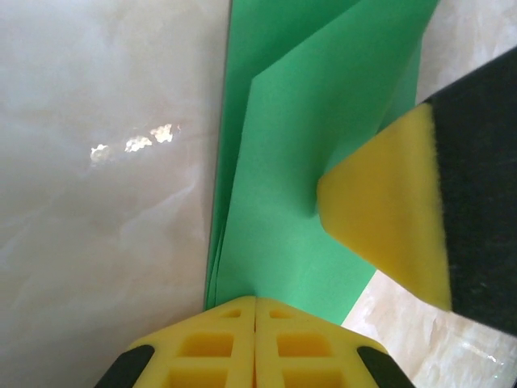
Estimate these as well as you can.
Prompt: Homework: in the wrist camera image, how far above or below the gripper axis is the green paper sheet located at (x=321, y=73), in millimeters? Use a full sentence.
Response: In end-effector coordinates, the vertical delta from the gripper's pointing axis to the green paper sheet is 64 mm up.

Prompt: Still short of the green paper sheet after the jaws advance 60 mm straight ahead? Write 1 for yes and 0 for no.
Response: 0

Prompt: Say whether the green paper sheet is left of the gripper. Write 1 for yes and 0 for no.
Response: 0

